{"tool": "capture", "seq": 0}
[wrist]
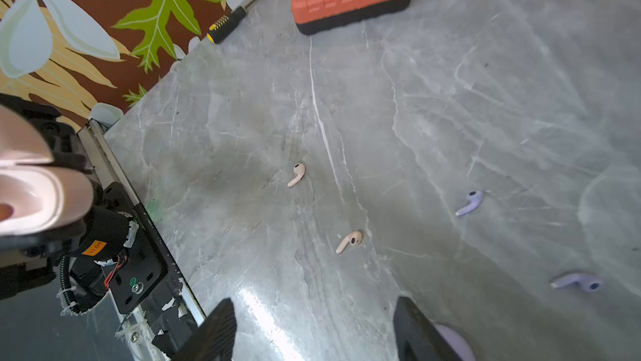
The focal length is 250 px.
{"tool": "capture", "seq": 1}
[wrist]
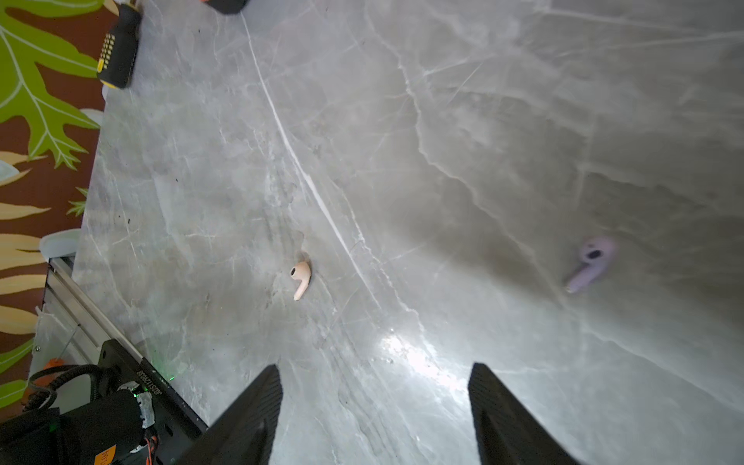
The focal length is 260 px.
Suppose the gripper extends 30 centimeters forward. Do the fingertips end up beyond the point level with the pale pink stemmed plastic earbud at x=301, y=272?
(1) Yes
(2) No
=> 1
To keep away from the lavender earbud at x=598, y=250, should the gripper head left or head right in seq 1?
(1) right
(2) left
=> 2
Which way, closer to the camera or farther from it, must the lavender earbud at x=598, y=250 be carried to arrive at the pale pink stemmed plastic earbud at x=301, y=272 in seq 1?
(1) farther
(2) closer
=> 1
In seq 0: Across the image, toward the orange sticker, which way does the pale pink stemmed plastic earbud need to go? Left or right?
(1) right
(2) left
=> 2
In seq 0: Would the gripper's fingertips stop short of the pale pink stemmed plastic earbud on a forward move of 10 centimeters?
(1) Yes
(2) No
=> 1
